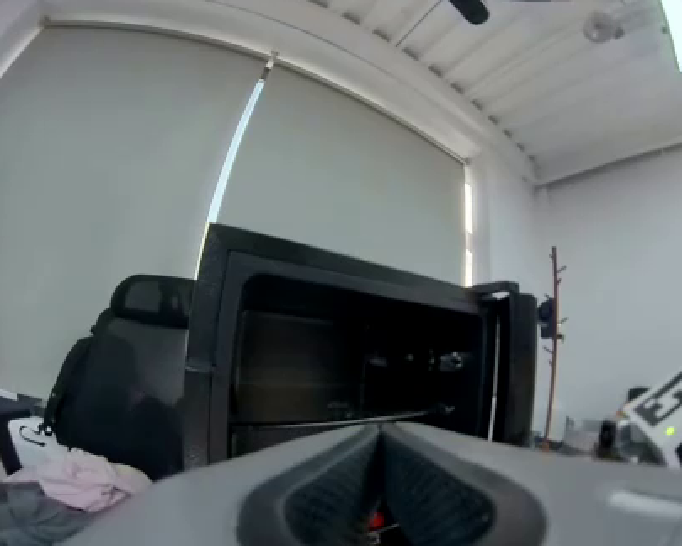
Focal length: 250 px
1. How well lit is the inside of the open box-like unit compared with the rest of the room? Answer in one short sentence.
The inside of the unit is dark and hard to make out, while the rest of the room is brighter.
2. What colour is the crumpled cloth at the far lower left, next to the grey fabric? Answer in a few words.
Pale pink
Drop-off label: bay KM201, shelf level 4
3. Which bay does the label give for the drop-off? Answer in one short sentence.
The label gives bay KM201.
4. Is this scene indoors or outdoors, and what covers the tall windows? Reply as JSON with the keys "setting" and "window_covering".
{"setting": "indoors", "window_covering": "roller blinds"}
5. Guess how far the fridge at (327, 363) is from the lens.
~0.51 m
